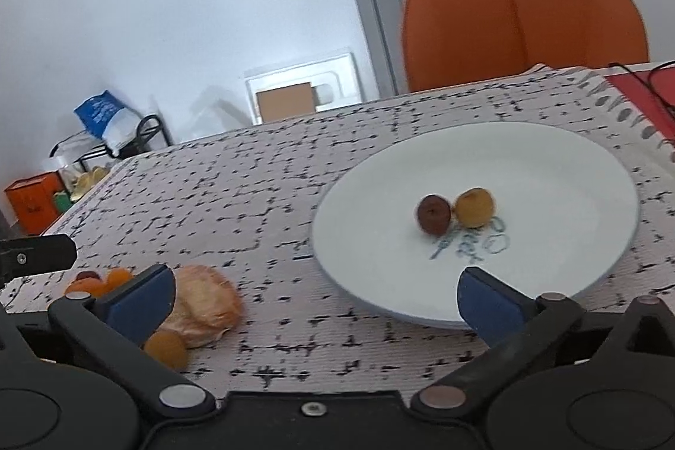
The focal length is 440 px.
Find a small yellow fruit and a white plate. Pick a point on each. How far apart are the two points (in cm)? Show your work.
Small yellow fruit: pixel (474, 206), depth ≈ 26.7 cm
White plate: pixel (563, 225), depth ≈ 24.5 cm
Offset across the image ≈ 5.6 cm
Depth offset = 26.7 − 24.5 = 2.2 cm
Total distance = √(offset across the image² + depth offset²) = √(5.6² + 2.2²) = 6.0 cm
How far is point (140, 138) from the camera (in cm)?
188.1
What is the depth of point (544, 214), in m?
0.263
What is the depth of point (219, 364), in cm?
23.8
